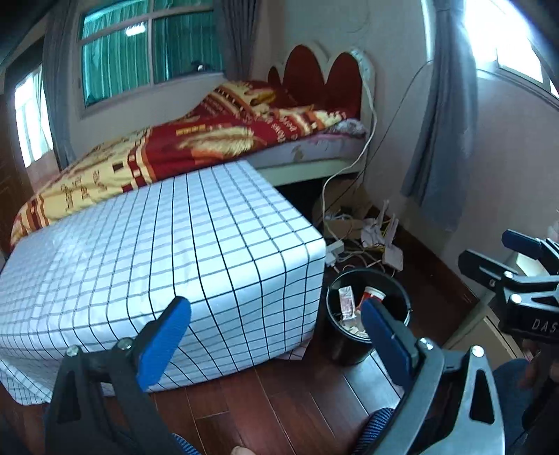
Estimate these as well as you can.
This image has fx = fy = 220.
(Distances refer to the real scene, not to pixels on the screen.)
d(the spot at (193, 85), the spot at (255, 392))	236.9cm.
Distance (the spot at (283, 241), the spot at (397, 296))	39.9cm.
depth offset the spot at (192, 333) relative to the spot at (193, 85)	-127.4cm.
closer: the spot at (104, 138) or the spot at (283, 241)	The spot at (283, 241).
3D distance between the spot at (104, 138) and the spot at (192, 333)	222.6cm.
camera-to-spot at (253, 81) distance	147.7cm.
